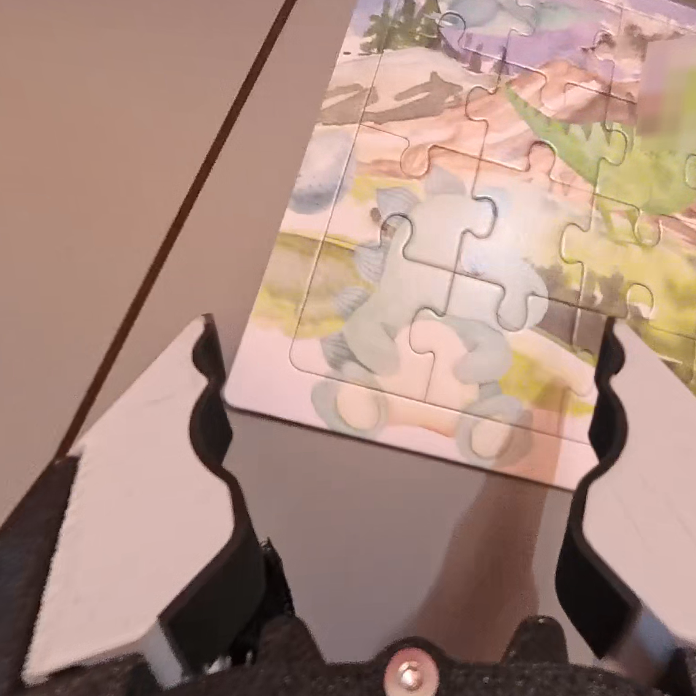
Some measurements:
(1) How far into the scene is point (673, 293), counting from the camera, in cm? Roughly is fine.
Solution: 17 cm
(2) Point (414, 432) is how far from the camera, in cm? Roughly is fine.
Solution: 15 cm
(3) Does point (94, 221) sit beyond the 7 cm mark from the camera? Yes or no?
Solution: yes
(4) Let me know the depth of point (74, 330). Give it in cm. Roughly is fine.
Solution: 16 cm
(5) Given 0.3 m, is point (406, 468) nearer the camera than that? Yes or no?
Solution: yes
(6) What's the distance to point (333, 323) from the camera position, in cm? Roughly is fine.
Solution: 16 cm
